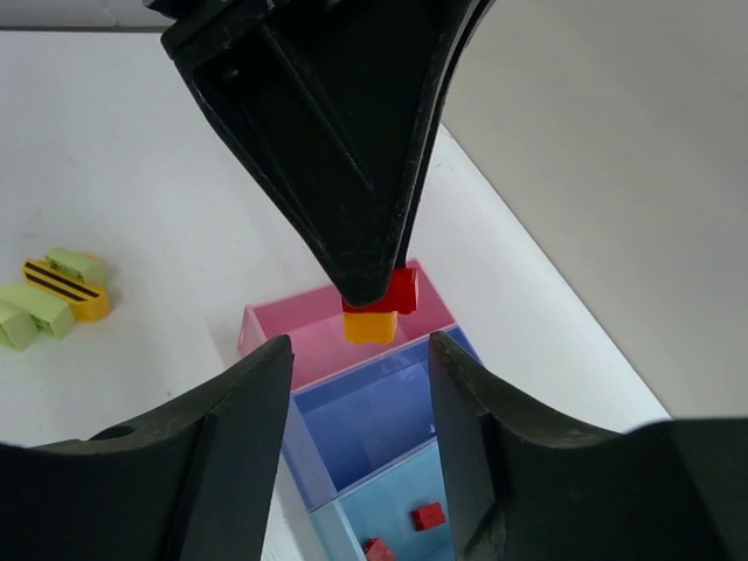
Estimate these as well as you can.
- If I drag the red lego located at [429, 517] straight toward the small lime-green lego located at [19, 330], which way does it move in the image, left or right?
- left
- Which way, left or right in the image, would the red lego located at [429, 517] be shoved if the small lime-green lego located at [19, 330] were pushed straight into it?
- right
